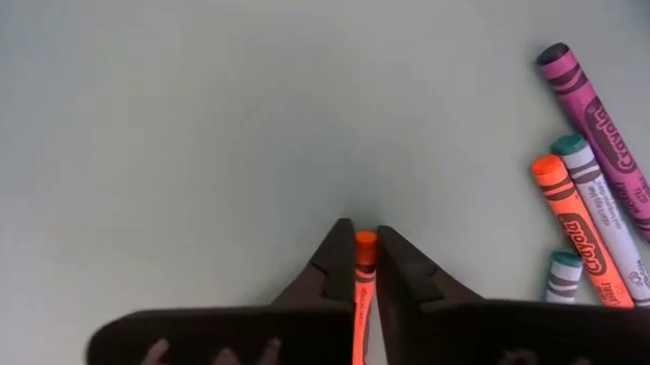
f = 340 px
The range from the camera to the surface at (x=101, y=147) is nine centimetres.
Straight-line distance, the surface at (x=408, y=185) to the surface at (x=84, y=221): nine centimetres.
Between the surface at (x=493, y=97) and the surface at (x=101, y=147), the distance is ten centimetres.
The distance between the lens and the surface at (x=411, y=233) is ten centimetres.
